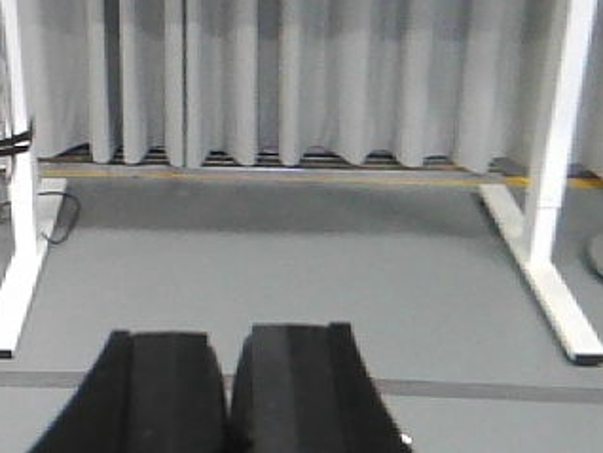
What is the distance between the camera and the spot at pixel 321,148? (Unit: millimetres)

Its depth is about 2372 mm.

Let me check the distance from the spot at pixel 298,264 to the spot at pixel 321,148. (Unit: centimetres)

Close to 49.9 cm.

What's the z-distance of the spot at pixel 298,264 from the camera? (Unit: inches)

I'd estimate 77.2 in.

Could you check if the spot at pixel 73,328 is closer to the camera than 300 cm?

Yes.

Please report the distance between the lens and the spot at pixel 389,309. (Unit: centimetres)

Roughly 183.5 cm.

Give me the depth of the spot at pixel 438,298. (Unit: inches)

About 74.0 in from the camera.

